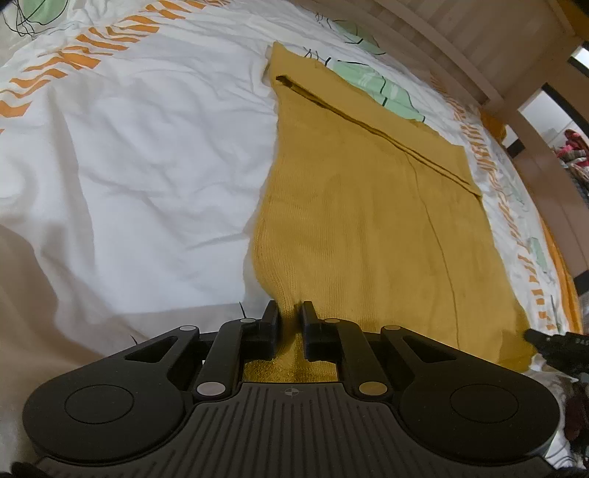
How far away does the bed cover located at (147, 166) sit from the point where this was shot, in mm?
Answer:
150 mm
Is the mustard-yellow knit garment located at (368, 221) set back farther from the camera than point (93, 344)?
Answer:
Yes
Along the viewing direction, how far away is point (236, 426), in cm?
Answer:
4.8 cm
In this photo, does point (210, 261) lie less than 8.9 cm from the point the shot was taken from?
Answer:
No
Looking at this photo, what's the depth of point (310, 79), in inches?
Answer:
12.5 in
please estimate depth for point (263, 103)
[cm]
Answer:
24.3 cm
